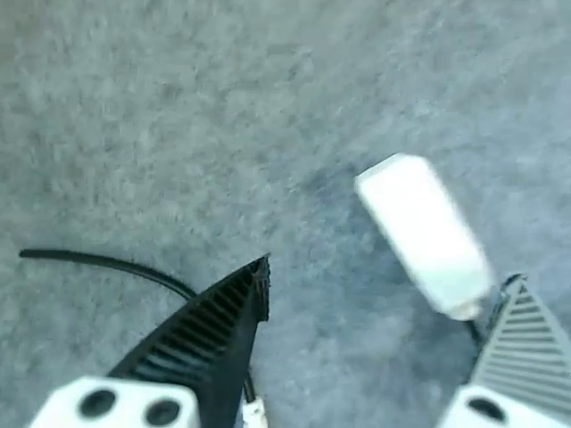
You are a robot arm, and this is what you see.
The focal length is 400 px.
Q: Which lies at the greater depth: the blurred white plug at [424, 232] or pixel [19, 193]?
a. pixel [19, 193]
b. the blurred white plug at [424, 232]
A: a
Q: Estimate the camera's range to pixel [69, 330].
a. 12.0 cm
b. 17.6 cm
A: b
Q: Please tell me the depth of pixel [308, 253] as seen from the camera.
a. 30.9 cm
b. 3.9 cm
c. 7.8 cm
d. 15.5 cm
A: d
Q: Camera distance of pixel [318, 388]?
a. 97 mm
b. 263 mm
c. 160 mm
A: c
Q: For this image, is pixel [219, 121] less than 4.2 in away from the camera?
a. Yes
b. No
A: b
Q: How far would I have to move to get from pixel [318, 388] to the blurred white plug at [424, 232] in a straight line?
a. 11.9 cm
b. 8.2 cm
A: b
